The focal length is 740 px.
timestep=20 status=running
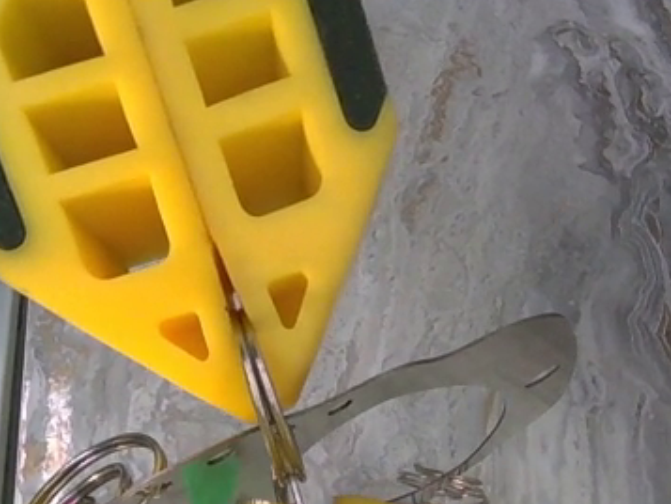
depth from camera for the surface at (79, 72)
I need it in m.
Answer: 0.081
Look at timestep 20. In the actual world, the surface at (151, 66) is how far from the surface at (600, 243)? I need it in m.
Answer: 0.277
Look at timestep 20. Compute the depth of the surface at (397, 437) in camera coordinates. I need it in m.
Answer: 0.277
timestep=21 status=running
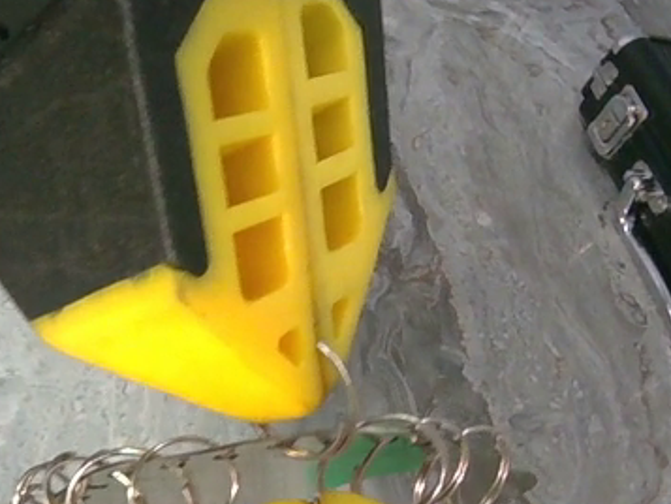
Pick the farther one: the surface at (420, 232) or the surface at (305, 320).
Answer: surface at (420, 232)
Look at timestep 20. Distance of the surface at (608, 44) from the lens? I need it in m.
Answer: 0.389
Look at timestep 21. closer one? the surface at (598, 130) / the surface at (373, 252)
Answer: surface at (373, 252)
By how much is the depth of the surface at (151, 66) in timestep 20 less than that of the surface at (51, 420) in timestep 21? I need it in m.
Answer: 0.193
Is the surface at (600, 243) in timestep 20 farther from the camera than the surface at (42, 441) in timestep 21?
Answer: Yep
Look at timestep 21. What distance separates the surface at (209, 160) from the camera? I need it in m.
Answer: 0.086
